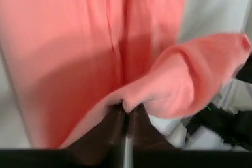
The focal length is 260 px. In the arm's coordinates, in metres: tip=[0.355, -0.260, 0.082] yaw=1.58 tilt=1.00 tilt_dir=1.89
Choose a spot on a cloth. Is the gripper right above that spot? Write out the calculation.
Cloth: pixel (151, 5)
Going straight down, the gripper lands at: (54, 71)
Offset right in the image ≈ 0.109 m
Offset up in the image ≈ 0.017 m
Image right, in the arm's axes = (cos(yaw), sin(yaw)) = (cos(1.58), sin(1.58)) = (-0.009, 1.000)
Image up, in the arm's axes = (-sin(yaw), cos(yaw)) = (-1.000, -0.009)
Move = offset right × image right + offset up × image up = 0.109 × (-0.009, 1.000) + 0.017 × (-1.000, -0.009) = (-0.018, 0.109) m
Goal = tip + move = (0.355, -0.260) + (-0.018, 0.109) = (0.337, -0.151) m
Distance to move = √((-0.018)² + 0.109²) = 0.110 m
Lined up (within 0.02 m)? 0.110 ≥ 0.02, so no
